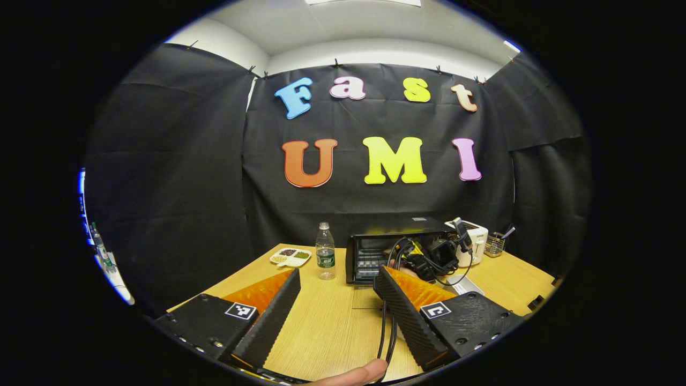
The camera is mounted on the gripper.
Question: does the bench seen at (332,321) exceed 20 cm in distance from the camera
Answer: Yes

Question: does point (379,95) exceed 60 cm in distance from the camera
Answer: Yes

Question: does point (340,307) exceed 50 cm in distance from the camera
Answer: No

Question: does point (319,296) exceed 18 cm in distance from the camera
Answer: Yes

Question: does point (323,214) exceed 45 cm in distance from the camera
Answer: Yes

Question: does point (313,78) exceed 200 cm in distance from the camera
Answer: No

